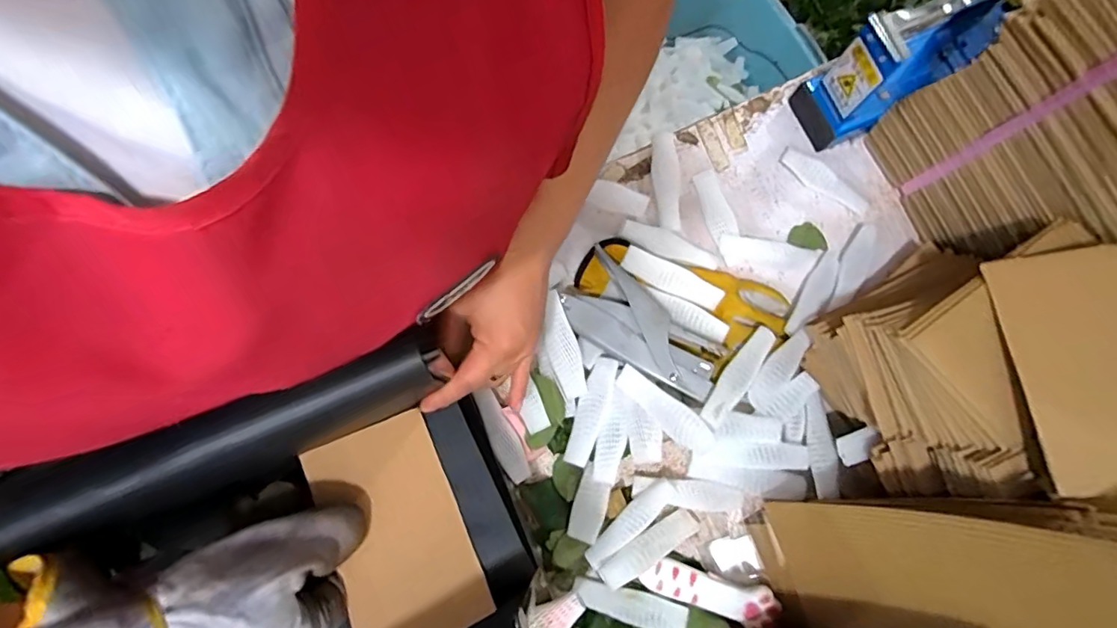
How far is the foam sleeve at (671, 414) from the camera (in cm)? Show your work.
Opposite edges: (621, 371), (709, 448)
Real span ≈ 8.9 cm
Span in pixels = √((709 - 621)² + (448 - 371)²) = 117 px
Focal length ≈ 530 px
Depth = focal length · real span / span in pixels = 530 · 8.9 / 117 = 40.3 cm
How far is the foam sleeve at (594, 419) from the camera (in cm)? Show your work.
Opposite edges: (609, 358), (572, 464)
Real span ≈ 8.9 cm
Span in pixels = √((609 - 572)² + (464 - 358)²) = 112 px
Depth = focal length · real span / span in pixels = 530 · 8.9 / 112 = 42.1 cm
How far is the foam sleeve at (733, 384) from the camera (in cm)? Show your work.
Opposite edges: (766, 328), (708, 425)
Real span ≈ 8.6 cm
Span in pixels = √((766 - 708)² + (425 - 328)²) = 113 px
Depth = focal length · real span / span in pixels = 530 · 8.6 / 113 = 40.3 cm
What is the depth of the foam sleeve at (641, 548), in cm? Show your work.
Opposite edges: (604, 582), (693, 515)
Real span ≈ 8.5 cm
Span in pixels = √((693 - 604)² + (582 - 515)²) = 111 px
Depth = focal length · real span / span in pixels = 530 · 8.5 / 111 = 40.6 cm
